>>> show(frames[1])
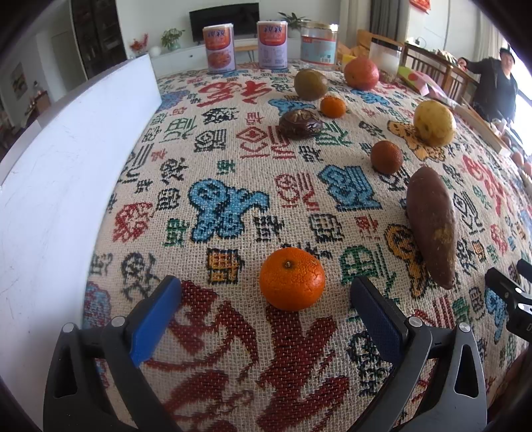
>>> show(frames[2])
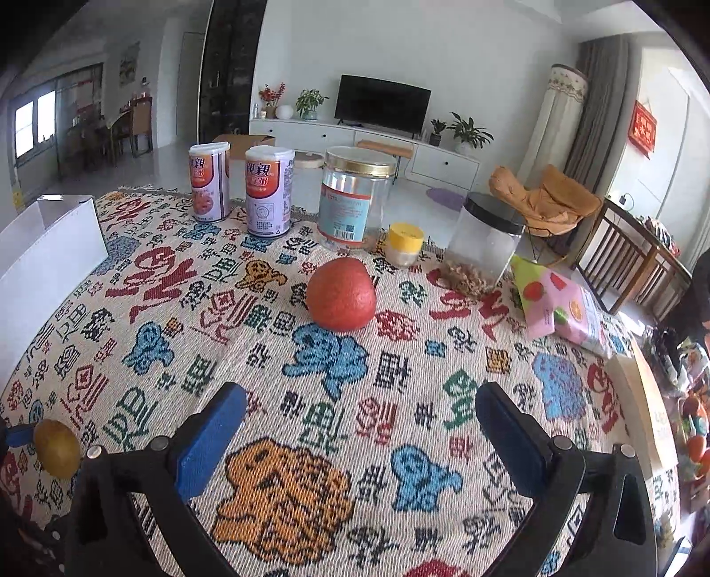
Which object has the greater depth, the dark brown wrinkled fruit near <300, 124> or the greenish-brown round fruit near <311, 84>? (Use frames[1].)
The farther one is the greenish-brown round fruit.

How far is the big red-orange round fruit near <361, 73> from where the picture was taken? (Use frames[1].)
Around 25.7 cm.

